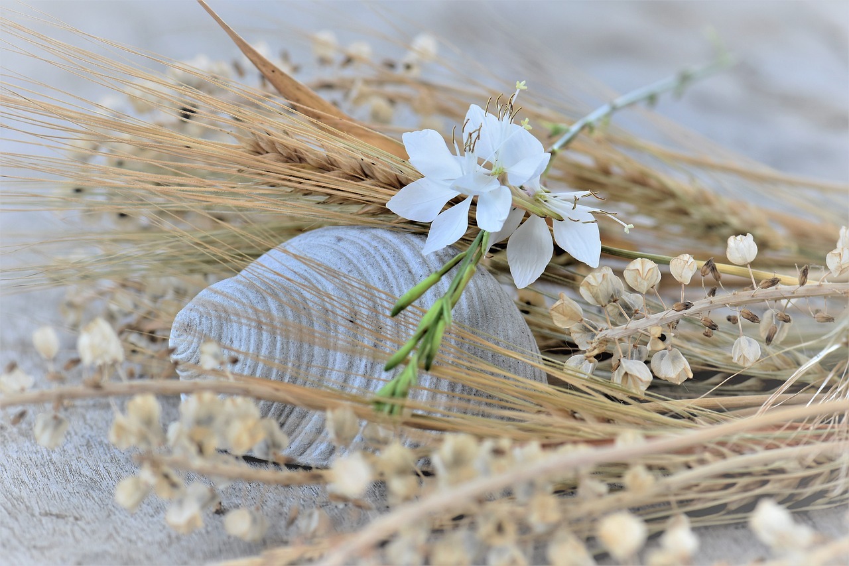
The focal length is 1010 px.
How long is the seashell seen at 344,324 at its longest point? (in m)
Roughly 0.064 meters.
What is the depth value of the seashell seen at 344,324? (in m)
Roughly 0.183 meters.
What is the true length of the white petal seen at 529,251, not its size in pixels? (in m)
Roughly 0.013 meters.
